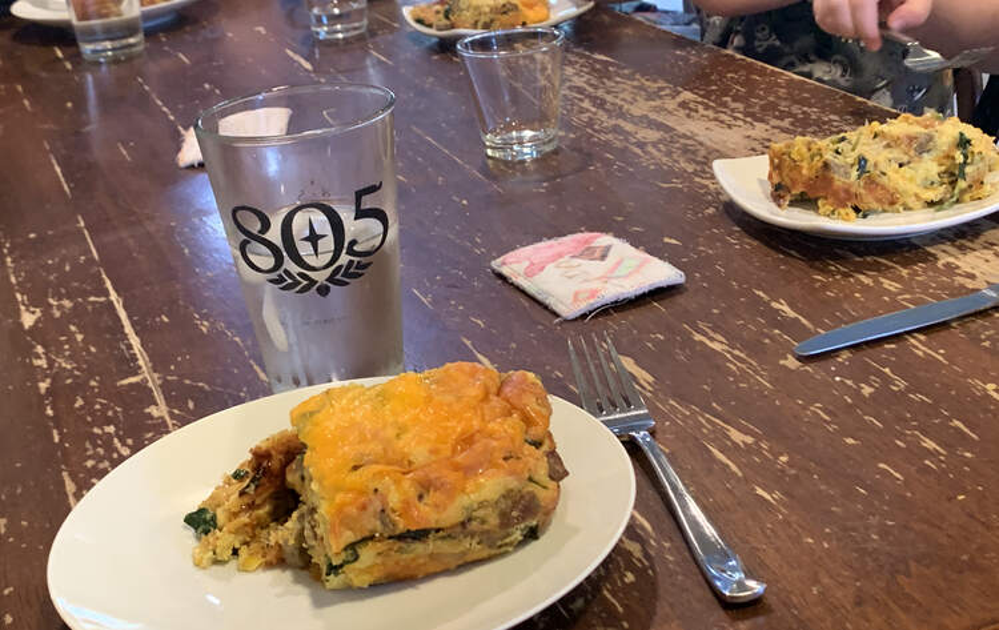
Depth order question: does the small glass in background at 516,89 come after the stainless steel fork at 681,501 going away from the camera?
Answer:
Yes
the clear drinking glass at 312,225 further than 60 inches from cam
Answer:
No
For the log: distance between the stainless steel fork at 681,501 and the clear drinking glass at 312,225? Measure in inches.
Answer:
8.1 inches
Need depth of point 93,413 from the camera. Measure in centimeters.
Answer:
72.2 centimeters
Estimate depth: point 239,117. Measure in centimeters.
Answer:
68.8 centimeters
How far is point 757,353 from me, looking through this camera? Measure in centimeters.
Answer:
71.6 centimeters
